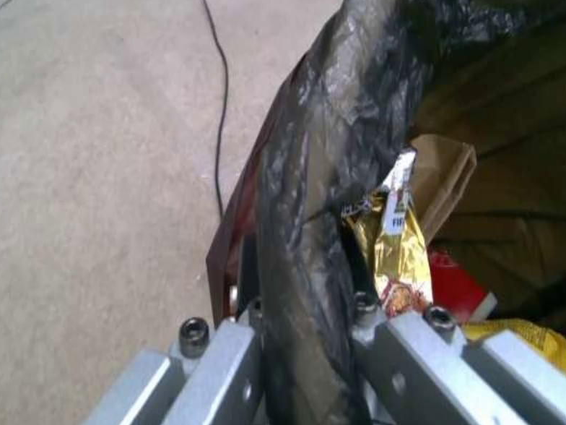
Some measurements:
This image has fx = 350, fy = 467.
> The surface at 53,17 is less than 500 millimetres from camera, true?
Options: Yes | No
No
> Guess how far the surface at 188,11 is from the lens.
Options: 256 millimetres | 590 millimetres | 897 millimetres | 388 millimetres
897 millimetres
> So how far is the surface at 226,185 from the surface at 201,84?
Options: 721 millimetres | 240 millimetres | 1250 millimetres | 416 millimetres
240 millimetres
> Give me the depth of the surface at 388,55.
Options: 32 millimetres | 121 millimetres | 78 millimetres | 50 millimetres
121 millimetres
